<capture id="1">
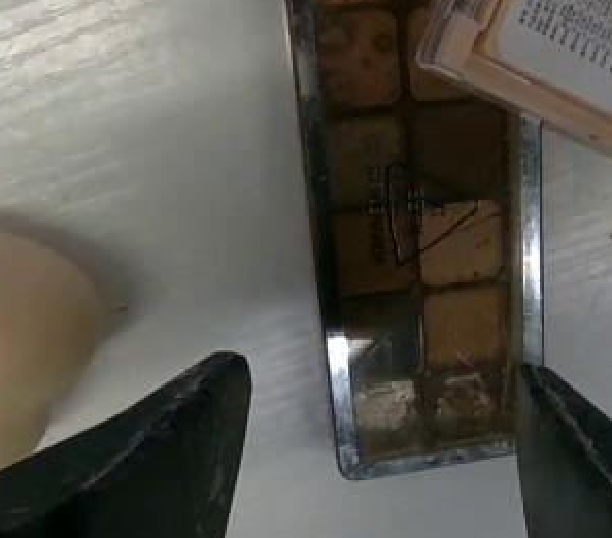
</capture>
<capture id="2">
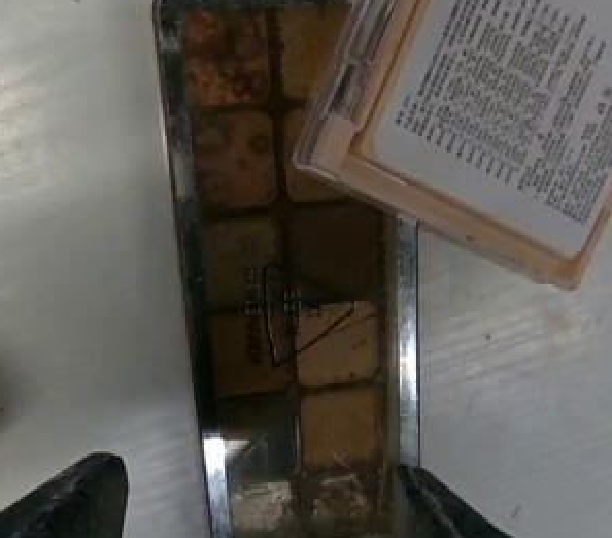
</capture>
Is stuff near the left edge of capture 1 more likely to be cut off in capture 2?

Yes

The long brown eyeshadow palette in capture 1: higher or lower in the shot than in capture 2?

Higher

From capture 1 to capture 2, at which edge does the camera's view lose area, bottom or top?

Bottom

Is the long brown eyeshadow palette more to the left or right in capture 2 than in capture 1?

Left

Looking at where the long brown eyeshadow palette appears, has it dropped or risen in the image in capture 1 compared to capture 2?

Risen

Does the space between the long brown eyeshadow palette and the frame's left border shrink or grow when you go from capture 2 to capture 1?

Grow

